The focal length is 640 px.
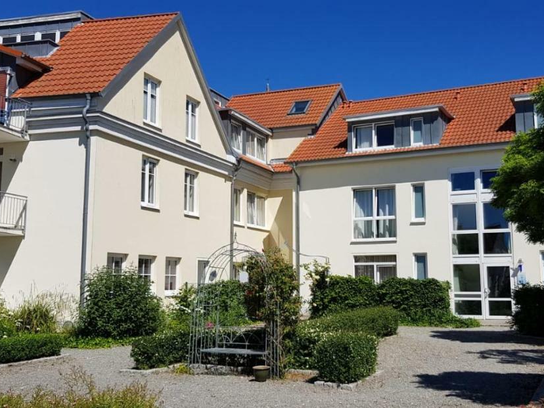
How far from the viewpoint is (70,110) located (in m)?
18.6

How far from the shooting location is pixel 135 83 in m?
20.1

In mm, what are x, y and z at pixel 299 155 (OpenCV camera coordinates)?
(1175, -2031, 26529)

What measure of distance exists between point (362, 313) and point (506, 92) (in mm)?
14067

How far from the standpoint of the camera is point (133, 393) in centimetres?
773

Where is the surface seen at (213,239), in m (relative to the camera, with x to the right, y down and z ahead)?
(-2.16, 1.31, 23.69)

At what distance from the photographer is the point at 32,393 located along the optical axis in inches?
405

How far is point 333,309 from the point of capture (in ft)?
69.4

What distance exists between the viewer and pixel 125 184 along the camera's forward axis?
19429 mm

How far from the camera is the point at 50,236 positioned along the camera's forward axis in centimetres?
1840

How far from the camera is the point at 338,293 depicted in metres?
21.3

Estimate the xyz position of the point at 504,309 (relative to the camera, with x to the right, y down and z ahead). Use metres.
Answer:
(8.35, 3.77, 22.29)

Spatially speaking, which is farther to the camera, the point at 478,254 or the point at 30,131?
the point at 478,254

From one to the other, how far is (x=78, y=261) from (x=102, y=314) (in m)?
1.99

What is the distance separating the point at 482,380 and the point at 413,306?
1089 cm

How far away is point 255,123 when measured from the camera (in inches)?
1113

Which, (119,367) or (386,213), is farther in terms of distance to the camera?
(386,213)

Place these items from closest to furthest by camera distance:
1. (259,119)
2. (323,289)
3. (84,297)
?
1. (84,297)
2. (323,289)
3. (259,119)

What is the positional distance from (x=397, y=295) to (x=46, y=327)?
11219 millimetres

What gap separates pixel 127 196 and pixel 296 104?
46.5ft

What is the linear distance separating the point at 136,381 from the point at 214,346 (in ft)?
7.70

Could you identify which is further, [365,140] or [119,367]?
[365,140]

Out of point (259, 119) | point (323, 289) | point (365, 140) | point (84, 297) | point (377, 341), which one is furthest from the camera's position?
point (259, 119)
